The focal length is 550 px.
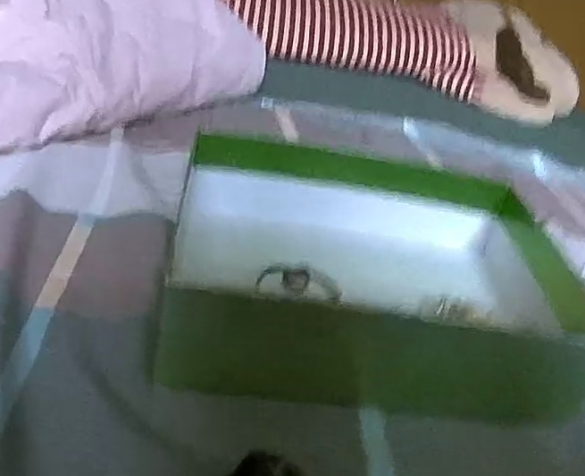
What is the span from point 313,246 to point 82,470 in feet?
0.858

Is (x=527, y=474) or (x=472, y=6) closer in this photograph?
(x=527, y=474)

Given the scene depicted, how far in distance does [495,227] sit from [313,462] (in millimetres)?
295

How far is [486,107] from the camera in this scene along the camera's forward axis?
1.000 meters

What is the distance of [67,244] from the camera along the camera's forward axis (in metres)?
0.386

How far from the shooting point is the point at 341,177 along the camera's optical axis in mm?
457

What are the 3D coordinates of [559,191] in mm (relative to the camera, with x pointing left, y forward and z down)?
(-383, 716, -82)

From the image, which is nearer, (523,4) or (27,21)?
(27,21)

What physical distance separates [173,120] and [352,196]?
27.3cm

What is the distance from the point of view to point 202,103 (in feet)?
2.190

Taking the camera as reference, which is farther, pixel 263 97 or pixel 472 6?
pixel 472 6

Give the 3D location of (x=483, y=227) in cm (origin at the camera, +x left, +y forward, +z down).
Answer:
(-17.4, 47.9, -1.5)

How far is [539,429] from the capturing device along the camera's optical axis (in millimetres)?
325

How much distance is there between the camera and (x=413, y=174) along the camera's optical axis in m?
0.459

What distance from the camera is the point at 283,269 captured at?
1.324 ft

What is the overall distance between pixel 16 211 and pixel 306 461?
11.64 inches

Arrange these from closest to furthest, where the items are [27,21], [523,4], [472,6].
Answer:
1. [27,21]
2. [472,6]
3. [523,4]

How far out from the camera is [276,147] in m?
0.440

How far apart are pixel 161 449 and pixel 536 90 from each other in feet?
3.368

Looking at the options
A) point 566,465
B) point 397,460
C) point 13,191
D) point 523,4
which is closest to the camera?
point 397,460

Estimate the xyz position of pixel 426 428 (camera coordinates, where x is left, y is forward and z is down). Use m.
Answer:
(-0.083, 0.306, 0.106)

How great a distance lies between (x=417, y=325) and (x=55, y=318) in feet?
0.708

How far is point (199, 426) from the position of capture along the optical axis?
0.892ft
